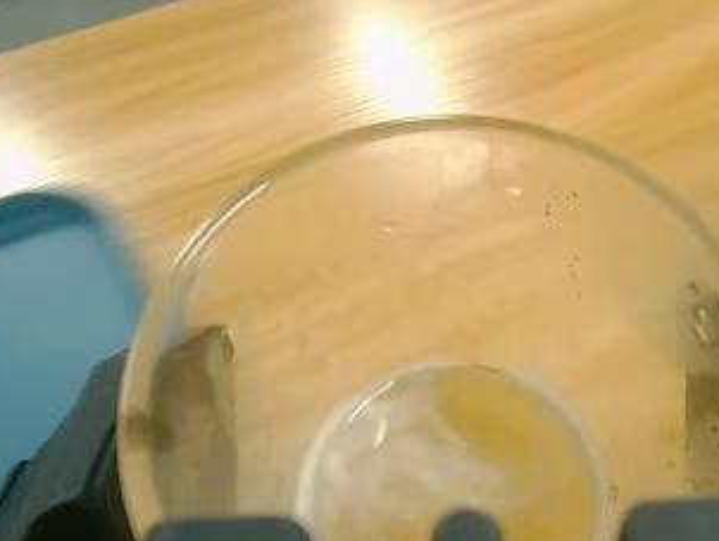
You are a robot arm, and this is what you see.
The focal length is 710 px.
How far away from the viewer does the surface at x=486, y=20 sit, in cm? 38.9 centimetres
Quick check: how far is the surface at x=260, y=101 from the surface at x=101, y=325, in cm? 13.8 centimetres
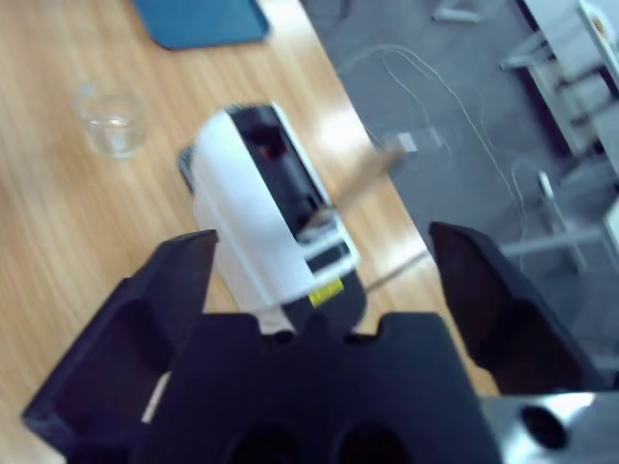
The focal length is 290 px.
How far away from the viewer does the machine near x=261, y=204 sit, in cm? 26.8 centimetres
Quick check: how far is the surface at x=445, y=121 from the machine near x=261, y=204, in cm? 223.1 centimetres
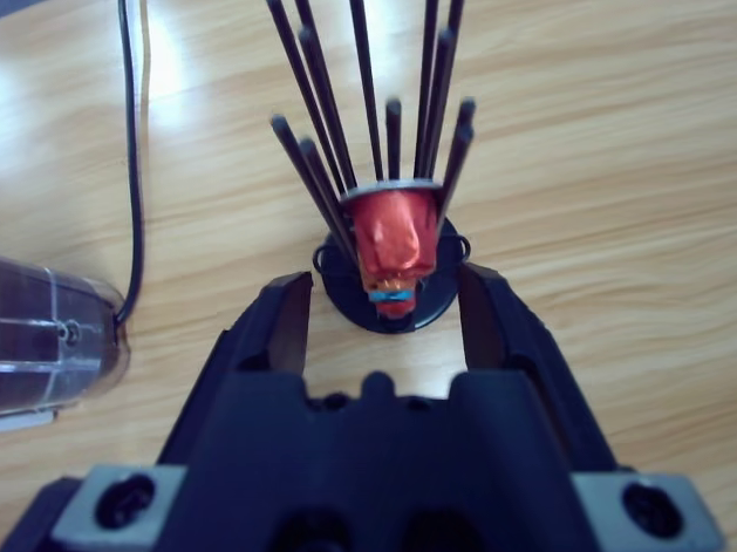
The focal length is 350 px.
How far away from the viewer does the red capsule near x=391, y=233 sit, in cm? 10.5 centimetres
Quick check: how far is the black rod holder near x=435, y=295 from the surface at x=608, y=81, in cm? 23.9 centimetres
